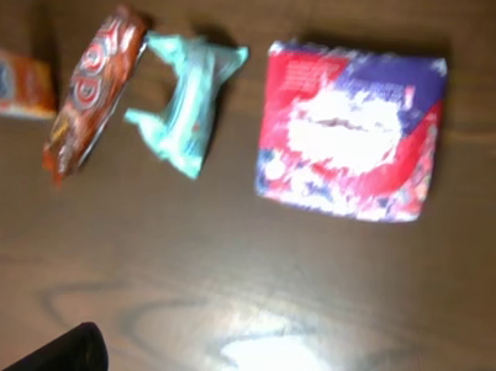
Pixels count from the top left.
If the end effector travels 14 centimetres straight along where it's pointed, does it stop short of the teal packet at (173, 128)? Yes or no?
Yes.
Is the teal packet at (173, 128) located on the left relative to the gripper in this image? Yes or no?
Yes.
